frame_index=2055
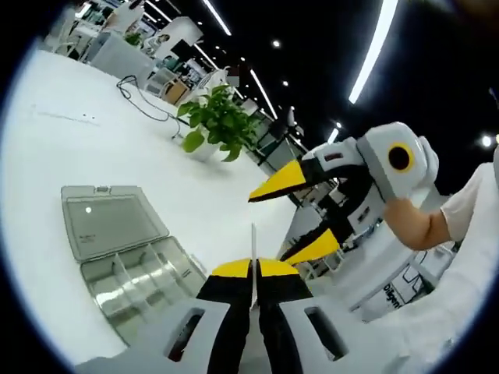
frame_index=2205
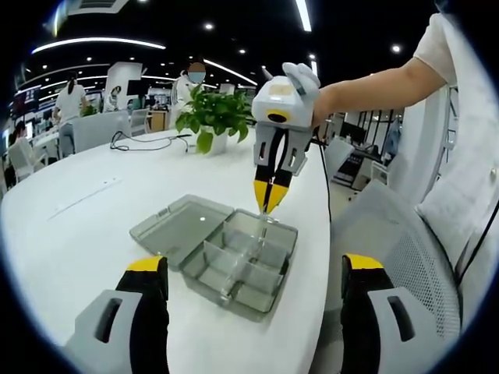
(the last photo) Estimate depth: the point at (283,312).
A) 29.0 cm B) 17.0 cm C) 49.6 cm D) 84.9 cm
B)
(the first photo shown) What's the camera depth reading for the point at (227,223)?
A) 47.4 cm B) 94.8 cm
A)
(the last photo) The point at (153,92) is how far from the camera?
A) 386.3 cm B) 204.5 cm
A)
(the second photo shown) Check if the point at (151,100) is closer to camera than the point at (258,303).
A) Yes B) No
B)
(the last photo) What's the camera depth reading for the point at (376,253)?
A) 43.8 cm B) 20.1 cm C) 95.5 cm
B)
